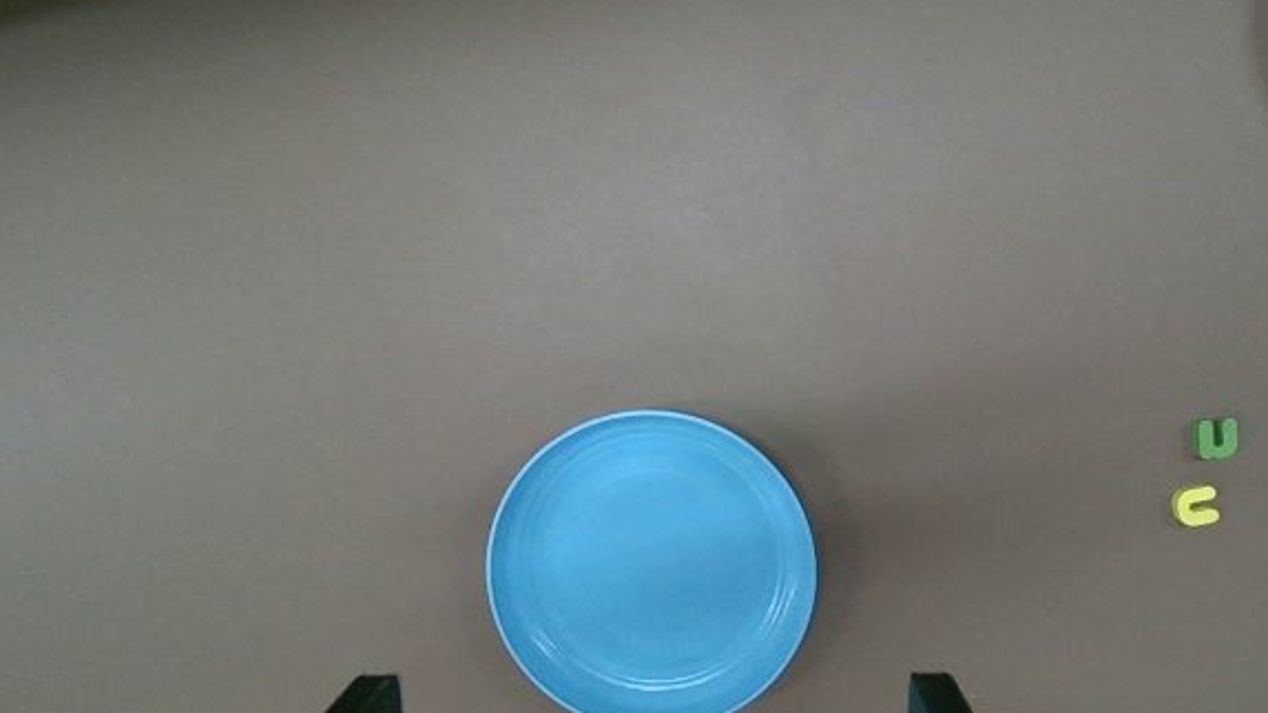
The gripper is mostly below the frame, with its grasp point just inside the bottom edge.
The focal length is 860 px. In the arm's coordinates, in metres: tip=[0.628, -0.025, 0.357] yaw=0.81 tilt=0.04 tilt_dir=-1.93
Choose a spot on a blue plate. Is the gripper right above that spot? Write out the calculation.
Blue plate: at (649, 567)
Where the gripper would land: (718, 405)
Error right in the image: about -0.044 m
Error up in the image: about -0.100 m
Image right, in the arm's axes = (cos(yaw), sin(yaw)) = (cos(0.81), sin(0.81)) = (0.689, 0.724)
Image up, in the arm's axes = (-sin(yaw), cos(yaw)) = (-0.724, 0.689)
Move = error right * image right + error up * image up = -0.044 * (0.689, 0.724) + (-0.100) * (-0.724, 0.689) = (0.042, -0.101) m
Target = tip + move = (0.628, -0.025) + (0.042, -0.101) = (0.670, -0.126) m
Length of the move = sqrt(0.042^2 + (-0.101)^2) = 0.109 m
Lined up (within 0.02 m)? 0.109 >= 0.02, so no
